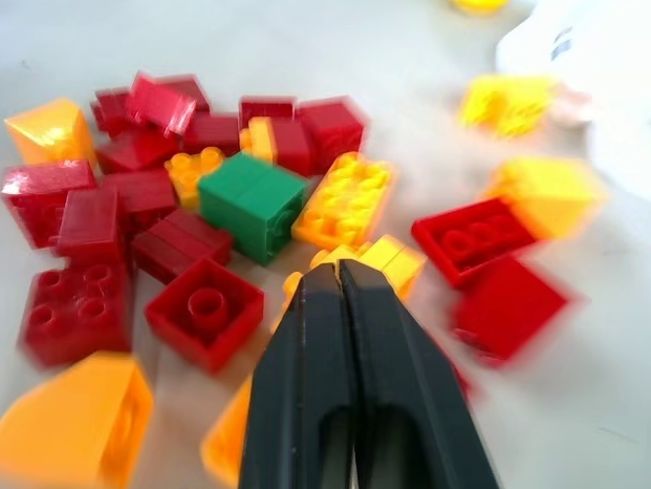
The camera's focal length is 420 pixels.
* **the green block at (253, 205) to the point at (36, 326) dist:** 8.3 cm
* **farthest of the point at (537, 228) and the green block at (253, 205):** the point at (537, 228)
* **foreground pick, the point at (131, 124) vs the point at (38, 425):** the point at (38, 425)
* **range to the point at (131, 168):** 19.1 cm
